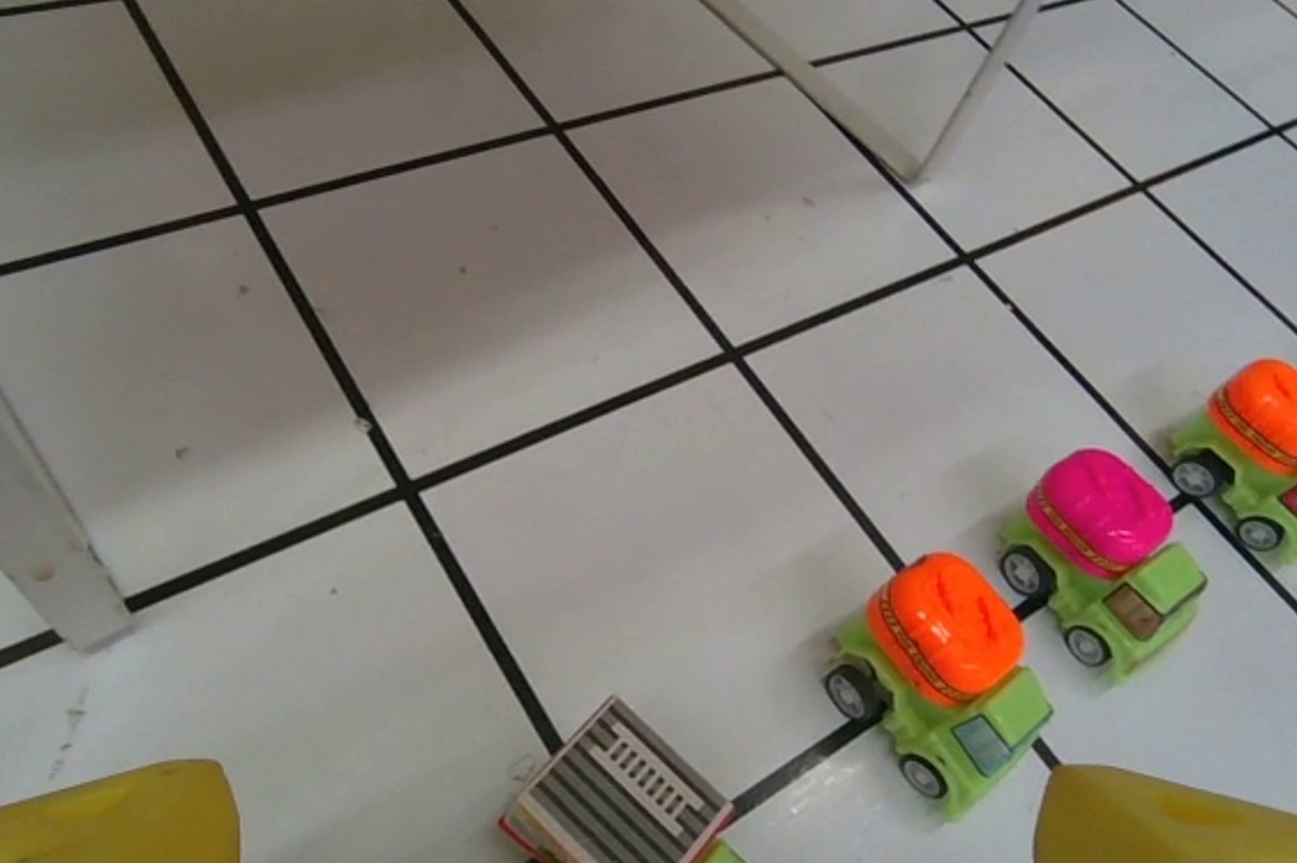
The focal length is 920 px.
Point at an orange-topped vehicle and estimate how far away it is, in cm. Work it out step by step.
Pixel: (928, 668)
Endpoints: (870, 601), (1020, 756)
Size in the image = sqrt((1020 - 870)**2 + (756 - 601)**2) = 216 px
True size ~ 4.2 cm
Depth = focal length * true size / size in the image = 920 * 4.2 / 216 = 17.9 cm
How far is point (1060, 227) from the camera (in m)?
0.321
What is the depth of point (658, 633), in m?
0.211
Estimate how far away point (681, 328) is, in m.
0.260
